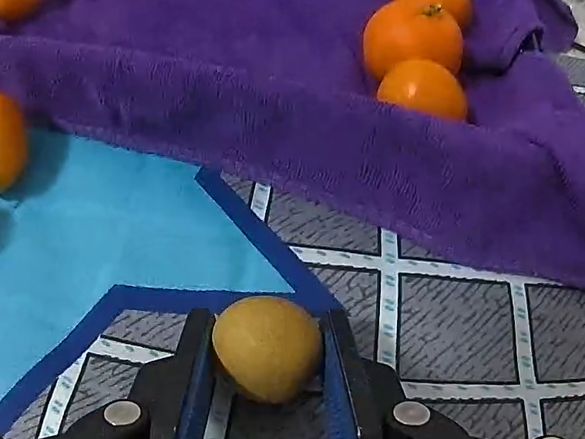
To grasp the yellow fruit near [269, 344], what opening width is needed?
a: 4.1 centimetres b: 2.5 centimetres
b: 2.5 centimetres
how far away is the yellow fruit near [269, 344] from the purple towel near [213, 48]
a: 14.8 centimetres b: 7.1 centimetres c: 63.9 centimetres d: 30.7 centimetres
a: 14.8 centimetres
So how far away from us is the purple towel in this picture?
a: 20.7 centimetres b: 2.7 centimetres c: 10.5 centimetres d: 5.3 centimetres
a: 20.7 centimetres
